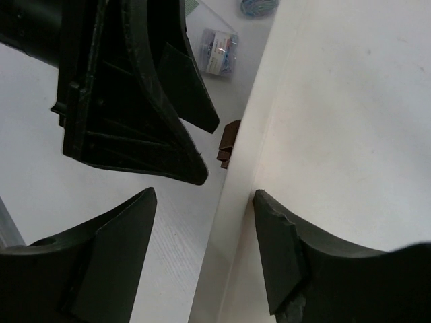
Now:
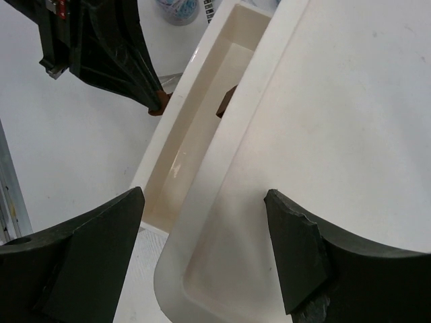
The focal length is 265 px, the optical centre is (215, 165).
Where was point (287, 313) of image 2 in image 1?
on the gripper
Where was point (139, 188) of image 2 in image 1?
on the gripper
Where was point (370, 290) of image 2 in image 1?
on the gripper
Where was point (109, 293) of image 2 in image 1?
on the gripper
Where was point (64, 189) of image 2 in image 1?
hidden
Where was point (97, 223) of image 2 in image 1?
on the gripper
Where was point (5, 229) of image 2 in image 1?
hidden
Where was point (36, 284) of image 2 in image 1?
on the gripper
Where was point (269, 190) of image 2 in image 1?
on the gripper
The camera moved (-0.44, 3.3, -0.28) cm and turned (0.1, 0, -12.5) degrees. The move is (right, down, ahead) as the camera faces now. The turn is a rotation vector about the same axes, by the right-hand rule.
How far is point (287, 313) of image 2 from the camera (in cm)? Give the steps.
Same point in image 1: it moves with the camera, so can't triangulate
Depth by eye ≈ 10.8 cm
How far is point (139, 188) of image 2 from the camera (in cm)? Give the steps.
Same point in image 1: it moves with the camera, so can't triangulate
Depth by eye ≈ 14.4 cm
